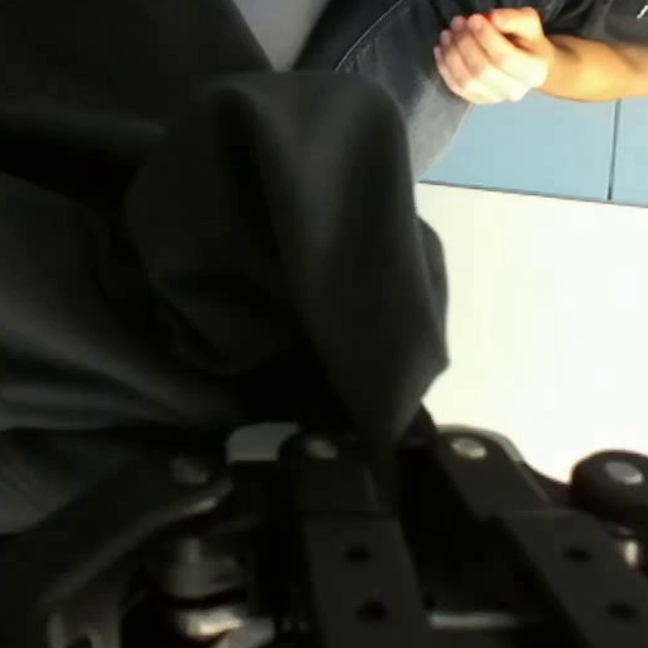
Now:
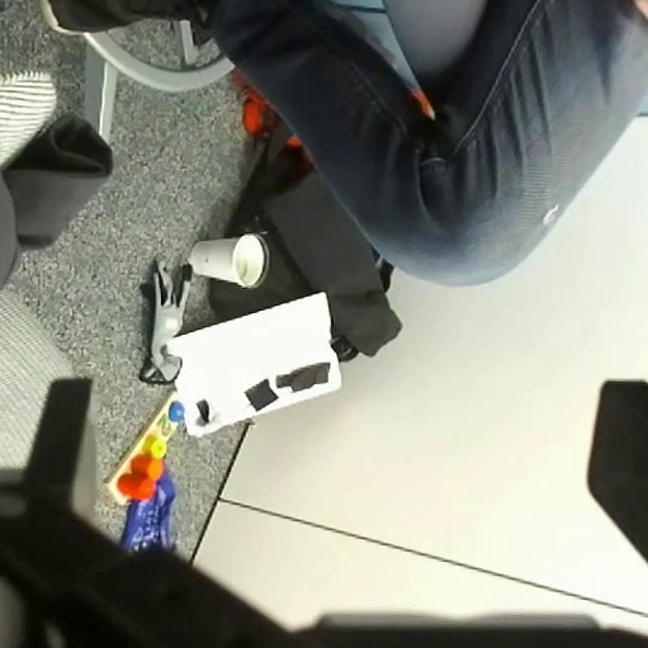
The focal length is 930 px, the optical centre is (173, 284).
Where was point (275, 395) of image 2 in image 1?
hidden
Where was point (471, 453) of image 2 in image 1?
hidden
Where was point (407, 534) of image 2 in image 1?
hidden
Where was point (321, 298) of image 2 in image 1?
hidden
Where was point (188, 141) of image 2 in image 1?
hidden
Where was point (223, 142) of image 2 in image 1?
hidden
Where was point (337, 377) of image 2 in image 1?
hidden
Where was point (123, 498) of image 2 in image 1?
out of view
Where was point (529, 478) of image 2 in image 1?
hidden
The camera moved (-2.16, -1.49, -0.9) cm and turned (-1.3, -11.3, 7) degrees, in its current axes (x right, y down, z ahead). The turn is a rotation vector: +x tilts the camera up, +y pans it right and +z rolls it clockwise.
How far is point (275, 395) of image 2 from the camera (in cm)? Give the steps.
Same point in image 1: hidden, so can't triangulate
Estimated depth ≈ 181.2 cm
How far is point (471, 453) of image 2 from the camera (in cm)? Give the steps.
Same point in image 1: hidden, so can't triangulate
Estimated depth ≈ 170.7 cm
